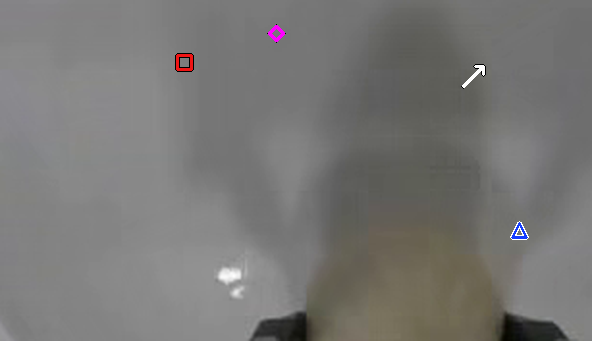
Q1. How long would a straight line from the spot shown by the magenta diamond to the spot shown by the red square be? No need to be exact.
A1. Approximately 4 cm

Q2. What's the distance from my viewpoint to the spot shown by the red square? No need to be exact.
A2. Approximately 25 cm

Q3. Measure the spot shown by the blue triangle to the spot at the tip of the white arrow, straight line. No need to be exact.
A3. Approximately 7 cm

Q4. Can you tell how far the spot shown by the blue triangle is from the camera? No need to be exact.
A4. Approximately 24 cm

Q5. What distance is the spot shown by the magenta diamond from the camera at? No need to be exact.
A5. Approximately 24 cm

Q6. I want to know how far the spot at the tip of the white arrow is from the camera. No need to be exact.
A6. Approximately 24 cm

